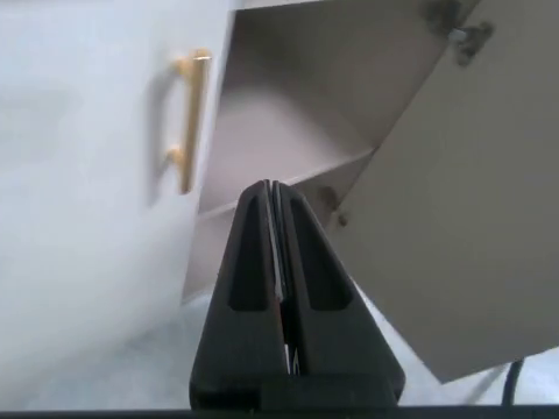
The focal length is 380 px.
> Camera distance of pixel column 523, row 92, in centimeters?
50.5 centimeters.
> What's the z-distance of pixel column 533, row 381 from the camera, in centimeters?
I'd estimate 100.1 centimeters.
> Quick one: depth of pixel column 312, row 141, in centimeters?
That's 66.5 centimeters.
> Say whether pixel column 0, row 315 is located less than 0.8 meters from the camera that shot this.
Yes
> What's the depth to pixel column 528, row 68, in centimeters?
Its depth is about 48.9 centimeters.
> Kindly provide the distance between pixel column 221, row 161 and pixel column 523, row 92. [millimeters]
About 406 millimeters, straight-line.
